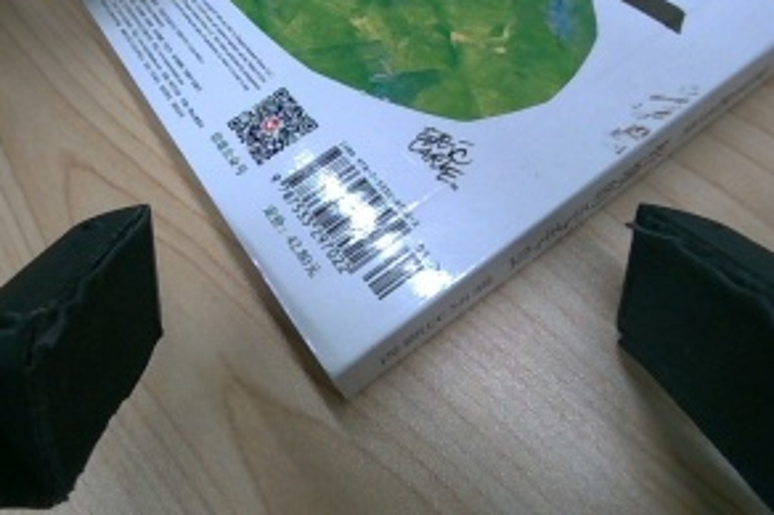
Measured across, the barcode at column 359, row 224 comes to 1.4 centimeters.
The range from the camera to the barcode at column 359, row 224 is 10.2 centimeters.
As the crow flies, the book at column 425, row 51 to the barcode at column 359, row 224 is 4.1 centimeters.
